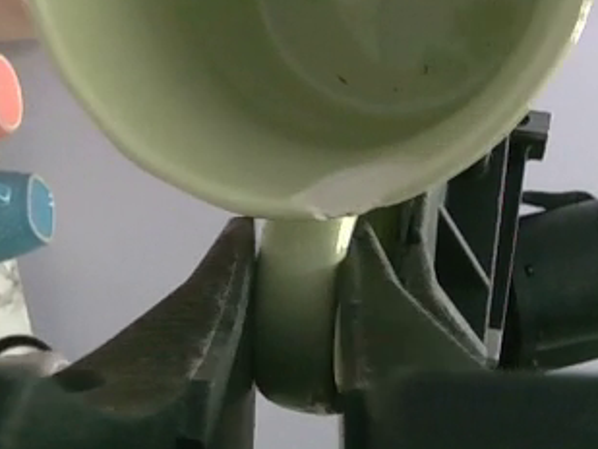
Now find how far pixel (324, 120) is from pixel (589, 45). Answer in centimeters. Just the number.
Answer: 68.1
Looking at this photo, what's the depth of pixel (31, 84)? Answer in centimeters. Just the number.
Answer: 77.4
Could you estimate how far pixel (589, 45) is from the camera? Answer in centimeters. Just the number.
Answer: 74.7
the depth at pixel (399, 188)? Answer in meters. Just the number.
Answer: 0.109
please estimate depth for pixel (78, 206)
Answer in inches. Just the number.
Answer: 31.6
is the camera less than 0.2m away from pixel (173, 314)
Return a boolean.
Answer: true
